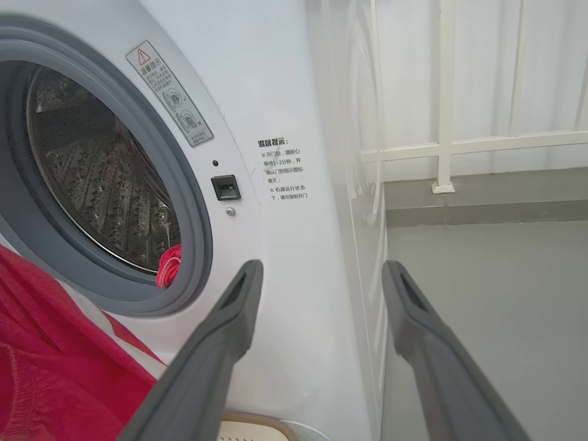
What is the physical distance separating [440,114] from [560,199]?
470mm

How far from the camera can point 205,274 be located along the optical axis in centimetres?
33.3

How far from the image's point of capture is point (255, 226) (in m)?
0.280

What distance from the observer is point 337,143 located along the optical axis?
233 mm

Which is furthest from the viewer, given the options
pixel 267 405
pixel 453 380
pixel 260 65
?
pixel 267 405

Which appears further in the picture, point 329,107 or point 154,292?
point 154,292

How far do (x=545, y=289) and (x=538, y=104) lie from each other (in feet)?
2.266

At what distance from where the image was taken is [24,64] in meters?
0.355

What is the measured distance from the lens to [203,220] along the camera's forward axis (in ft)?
0.985

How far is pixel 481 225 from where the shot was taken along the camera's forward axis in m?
0.998

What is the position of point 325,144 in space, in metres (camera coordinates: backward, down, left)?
(-0.212, -0.052, -0.022)

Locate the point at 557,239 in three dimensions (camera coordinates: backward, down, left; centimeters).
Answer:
(-84.1, 5.3, -79.1)

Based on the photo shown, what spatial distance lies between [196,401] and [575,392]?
699 mm

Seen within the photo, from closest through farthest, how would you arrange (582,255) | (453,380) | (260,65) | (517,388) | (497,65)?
1. (453,380)
2. (260,65)
3. (517,388)
4. (582,255)
5. (497,65)

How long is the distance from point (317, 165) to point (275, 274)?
0.366 feet

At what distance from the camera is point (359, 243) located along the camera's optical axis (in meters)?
0.306

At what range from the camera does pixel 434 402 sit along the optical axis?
6.1 centimetres

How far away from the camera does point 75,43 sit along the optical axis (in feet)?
0.828

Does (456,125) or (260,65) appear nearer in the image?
(260,65)

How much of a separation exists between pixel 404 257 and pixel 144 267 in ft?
2.391

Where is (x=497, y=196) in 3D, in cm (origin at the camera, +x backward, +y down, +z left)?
(-98.8, -8.3, -69.4)

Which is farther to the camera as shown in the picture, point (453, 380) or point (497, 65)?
point (497, 65)

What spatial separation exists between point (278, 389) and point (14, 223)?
0.412 m
